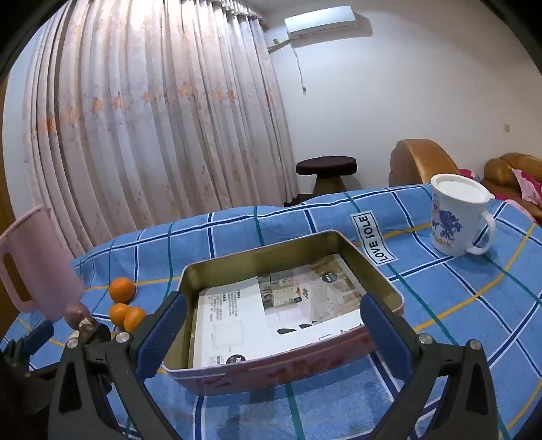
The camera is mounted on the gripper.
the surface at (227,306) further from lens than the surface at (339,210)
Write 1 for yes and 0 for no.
0

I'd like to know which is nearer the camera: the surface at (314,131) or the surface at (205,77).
Closer: the surface at (205,77)

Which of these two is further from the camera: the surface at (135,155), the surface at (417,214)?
Farther: the surface at (135,155)

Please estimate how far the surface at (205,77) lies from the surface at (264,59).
Close to 104.1 cm.

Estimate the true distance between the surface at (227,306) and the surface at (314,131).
241.3 cm or so.

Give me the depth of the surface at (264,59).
Around 172.4 cm.

